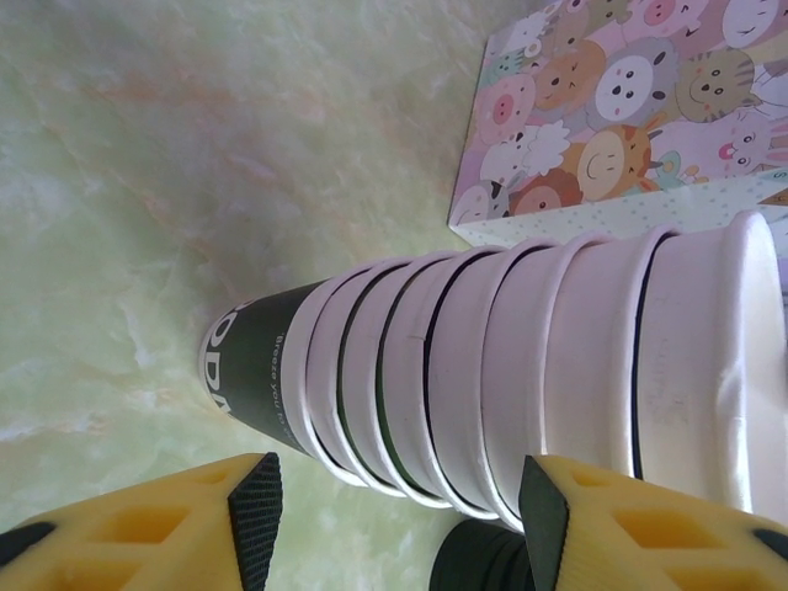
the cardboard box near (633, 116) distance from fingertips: 313mm.
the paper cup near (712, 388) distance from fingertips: 57mm.
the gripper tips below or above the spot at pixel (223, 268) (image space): Below.
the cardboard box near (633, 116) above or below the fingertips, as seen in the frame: Above.
